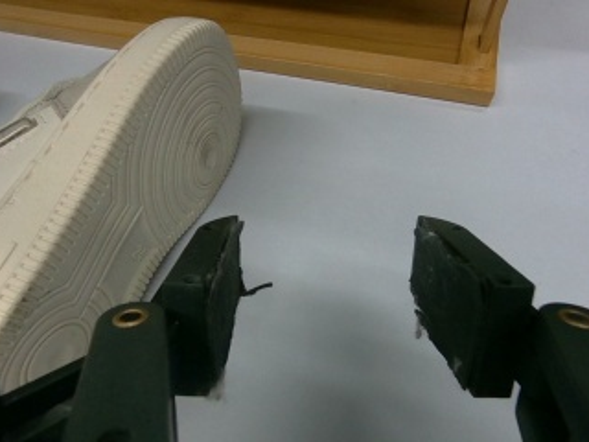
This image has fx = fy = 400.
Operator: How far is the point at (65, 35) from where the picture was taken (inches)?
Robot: About 10.8 inches from the camera.
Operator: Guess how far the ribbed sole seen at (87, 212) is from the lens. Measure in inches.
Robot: I'd estimate 4.5 inches.
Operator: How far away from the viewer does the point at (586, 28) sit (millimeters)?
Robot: The point at (586, 28) sits about 247 millimeters away.
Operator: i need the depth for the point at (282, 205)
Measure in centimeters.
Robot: About 18.3 centimeters.
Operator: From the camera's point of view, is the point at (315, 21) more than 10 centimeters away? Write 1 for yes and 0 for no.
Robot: 1
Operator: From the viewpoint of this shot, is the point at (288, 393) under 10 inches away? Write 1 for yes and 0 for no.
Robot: 1
